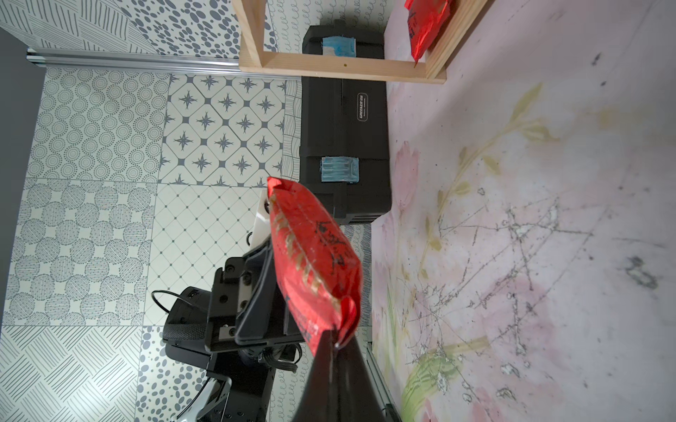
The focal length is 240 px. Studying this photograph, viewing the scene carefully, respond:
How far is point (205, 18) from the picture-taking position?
0.551 m

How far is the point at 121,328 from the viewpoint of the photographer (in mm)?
607

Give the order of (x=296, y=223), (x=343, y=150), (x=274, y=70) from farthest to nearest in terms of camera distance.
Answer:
(x=343, y=150), (x=274, y=70), (x=296, y=223)

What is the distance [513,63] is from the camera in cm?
17.5

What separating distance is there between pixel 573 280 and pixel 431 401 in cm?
24.3

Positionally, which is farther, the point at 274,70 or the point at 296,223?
the point at 274,70

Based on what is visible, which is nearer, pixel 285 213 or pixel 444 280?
pixel 285 213

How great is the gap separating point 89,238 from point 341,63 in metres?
0.780

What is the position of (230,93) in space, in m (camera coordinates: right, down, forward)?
(-0.307, -0.309, 0.696)

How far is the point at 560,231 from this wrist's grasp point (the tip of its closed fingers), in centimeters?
14.5

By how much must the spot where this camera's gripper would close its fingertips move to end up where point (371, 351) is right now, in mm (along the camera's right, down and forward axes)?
(94, 293, 504)

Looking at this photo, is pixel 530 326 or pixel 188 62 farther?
pixel 188 62

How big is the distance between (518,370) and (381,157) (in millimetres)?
364

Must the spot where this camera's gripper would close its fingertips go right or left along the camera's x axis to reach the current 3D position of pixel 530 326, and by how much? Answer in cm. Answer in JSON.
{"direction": "right", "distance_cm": 13.0}

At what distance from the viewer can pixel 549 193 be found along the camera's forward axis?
0.480ft

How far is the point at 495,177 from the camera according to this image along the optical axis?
19.1 centimetres

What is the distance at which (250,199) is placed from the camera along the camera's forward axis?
66.6cm

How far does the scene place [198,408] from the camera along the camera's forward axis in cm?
27.2

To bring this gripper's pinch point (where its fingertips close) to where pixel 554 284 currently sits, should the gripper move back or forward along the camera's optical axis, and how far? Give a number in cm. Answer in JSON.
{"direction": "forward", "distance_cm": 4.8}

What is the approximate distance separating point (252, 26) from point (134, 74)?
2.336ft

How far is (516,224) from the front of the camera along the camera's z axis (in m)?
0.171

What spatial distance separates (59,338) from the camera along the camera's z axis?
0.594 metres

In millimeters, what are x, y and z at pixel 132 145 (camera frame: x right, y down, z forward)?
(-561, -157, 656)

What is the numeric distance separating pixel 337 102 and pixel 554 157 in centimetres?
39.3

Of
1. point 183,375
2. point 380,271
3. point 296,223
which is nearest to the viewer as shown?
point 296,223

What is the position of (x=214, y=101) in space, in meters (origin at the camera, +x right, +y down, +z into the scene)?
(-0.350, -0.284, 0.689)

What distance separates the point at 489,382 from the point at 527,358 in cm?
5.1
